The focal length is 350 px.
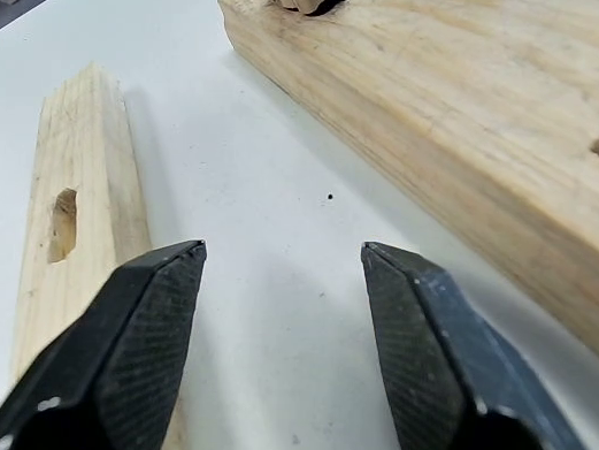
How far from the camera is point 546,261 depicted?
0.074 m

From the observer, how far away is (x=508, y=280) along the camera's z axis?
9.2 cm

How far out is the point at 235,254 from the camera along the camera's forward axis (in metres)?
0.120

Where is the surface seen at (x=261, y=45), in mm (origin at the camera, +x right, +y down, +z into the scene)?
(-17, -80, 157)

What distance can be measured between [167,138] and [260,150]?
5.3 cm

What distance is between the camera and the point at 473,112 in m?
0.086

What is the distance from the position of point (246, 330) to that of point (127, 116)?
0.141 meters

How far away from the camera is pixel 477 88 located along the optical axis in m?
0.090

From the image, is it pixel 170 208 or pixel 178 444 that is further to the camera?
pixel 170 208

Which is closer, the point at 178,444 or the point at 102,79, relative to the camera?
the point at 178,444

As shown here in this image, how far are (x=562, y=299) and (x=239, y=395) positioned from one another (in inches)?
3.18

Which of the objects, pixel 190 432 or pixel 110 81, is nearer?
pixel 190 432

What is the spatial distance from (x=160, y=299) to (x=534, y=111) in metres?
0.091

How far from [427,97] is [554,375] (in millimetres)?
73

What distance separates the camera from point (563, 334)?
3.25 inches

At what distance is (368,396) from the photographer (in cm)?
8.5

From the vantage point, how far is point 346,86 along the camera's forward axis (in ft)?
0.360

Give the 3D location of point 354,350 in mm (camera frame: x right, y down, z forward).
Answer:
(15, 34, 92)

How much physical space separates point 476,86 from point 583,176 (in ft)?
0.114

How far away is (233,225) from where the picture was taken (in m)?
0.128

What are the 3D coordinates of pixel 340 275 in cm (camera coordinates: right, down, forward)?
(1.3, 1.6, 10.6)
